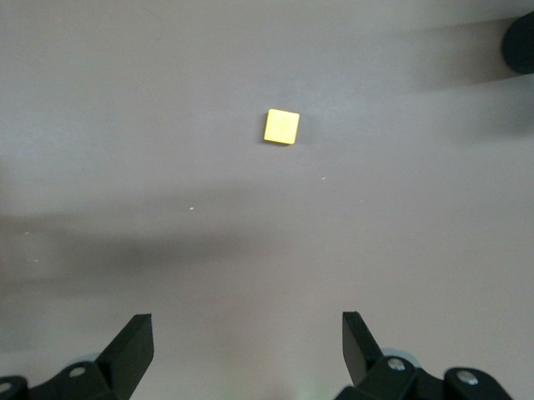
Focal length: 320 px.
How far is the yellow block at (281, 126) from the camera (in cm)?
52.3
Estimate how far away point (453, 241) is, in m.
0.609
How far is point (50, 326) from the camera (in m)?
0.629
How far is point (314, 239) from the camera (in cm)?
60.5
